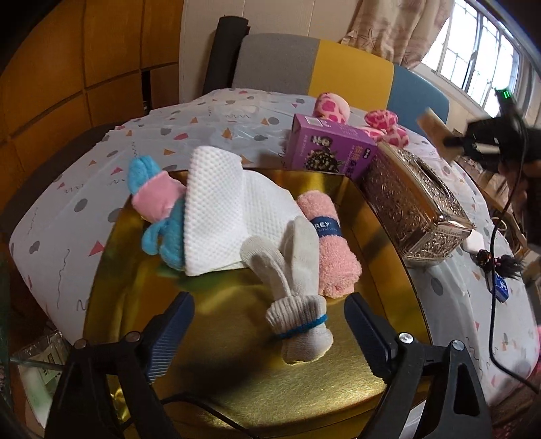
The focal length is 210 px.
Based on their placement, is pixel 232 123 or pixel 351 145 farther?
pixel 232 123

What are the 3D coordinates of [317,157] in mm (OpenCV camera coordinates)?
(67, -108, 268)

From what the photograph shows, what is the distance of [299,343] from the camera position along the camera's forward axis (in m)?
0.131

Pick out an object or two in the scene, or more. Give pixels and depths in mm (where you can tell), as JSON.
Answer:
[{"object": "tray", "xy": [237, 382], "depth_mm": 141}, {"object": "rolled grey glove", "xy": [298, 304], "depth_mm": 141}, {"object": "window", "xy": [473, 64]}]

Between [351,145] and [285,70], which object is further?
[285,70]

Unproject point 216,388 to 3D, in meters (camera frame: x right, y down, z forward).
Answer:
(-0.044, 0.127, 0.134)

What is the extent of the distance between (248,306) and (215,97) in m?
0.801

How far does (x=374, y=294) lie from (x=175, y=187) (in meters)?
0.245

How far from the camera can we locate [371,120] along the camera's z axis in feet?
1.096

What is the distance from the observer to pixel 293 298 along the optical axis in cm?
14.4

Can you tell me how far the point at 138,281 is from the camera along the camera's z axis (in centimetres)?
18.7

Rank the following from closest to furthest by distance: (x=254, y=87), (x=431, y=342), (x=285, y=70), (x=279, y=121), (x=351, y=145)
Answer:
(x=431, y=342)
(x=351, y=145)
(x=279, y=121)
(x=285, y=70)
(x=254, y=87)

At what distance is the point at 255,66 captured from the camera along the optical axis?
2.482 ft

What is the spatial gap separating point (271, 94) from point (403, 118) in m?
0.648

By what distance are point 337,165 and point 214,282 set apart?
0.227 m

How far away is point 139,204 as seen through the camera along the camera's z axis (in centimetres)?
18.6

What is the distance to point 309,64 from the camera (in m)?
0.706

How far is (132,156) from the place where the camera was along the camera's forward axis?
34.5 cm
